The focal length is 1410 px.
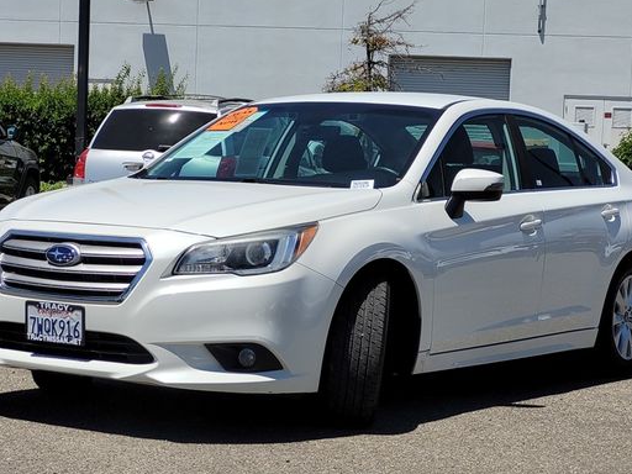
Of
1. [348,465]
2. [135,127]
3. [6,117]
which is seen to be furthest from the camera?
[6,117]

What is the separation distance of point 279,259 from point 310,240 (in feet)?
0.61

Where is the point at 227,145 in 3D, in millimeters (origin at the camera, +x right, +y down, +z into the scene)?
(-482, -502, 7701)

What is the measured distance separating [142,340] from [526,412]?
2.27 metres

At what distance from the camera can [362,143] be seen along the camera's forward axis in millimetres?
7295

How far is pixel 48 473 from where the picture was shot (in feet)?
18.4

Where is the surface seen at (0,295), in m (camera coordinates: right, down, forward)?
(-1.43, 0.27, 6.38)

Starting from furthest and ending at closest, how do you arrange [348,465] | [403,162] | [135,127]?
[135,127] → [403,162] → [348,465]

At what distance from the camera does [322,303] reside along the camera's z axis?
619 centimetres

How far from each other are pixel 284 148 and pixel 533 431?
78.5 inches

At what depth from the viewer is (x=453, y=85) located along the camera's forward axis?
28.8 meters

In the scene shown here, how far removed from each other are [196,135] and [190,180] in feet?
2.16

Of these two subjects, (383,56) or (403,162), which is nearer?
(403,162)

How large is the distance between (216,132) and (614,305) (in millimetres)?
2574

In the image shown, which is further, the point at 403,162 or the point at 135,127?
the point at 135,127

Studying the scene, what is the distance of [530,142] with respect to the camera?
26.5ft

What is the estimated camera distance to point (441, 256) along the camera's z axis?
691 cm

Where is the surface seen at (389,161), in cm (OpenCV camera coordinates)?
(37, -39, 719)

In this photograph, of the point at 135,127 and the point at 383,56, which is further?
the point at 383,56

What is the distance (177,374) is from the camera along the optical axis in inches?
239

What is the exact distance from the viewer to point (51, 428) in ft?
21.1

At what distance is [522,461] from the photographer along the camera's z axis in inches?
243

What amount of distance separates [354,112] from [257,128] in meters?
0.58
